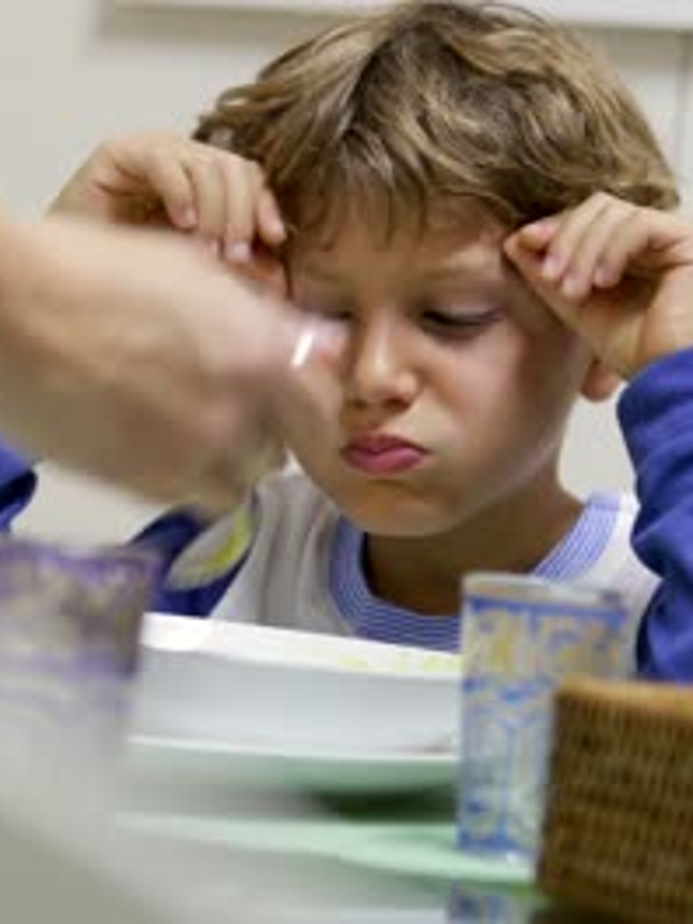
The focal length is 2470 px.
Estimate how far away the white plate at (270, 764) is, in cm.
106.2
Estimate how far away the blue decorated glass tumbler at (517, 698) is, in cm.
97.7
